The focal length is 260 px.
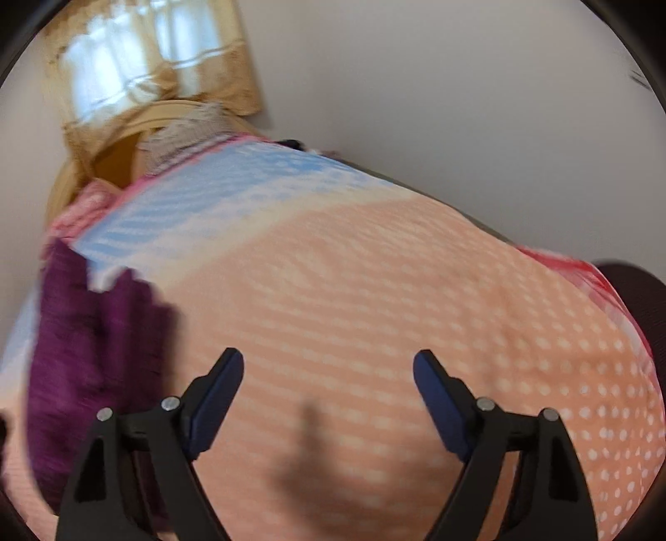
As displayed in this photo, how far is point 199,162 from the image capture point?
0.96 metres

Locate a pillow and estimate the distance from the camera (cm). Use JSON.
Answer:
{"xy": [187, 133], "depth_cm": 117.1}

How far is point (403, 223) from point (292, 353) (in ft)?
0.71

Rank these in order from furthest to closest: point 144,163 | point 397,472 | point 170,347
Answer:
point 144,163 → point 170,347 → point 397,472

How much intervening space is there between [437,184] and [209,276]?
1.25m

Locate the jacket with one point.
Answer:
(95, 345)

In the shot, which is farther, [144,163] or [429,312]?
[144,163]

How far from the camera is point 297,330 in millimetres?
220

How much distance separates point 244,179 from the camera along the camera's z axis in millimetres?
582

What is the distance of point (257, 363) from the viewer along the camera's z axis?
20.4 centimetres

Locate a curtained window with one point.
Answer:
(137, 62)

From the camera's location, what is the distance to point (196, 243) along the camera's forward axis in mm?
393

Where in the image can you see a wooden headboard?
(120,141)

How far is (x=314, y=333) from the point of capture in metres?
0.21

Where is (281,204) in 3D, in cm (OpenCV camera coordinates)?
(-7.5, -13.5, 41.6)

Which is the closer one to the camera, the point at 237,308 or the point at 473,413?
the point at 473,413

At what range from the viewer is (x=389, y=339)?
19.4cm

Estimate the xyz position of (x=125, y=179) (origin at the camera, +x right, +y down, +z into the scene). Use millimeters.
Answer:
(-1383, -722, 1250)

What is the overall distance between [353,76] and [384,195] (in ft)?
4.40

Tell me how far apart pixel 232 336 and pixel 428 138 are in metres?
1.27

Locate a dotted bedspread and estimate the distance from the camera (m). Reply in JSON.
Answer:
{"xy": [395, 291], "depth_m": 0.229}

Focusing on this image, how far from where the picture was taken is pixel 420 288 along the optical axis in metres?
0.23
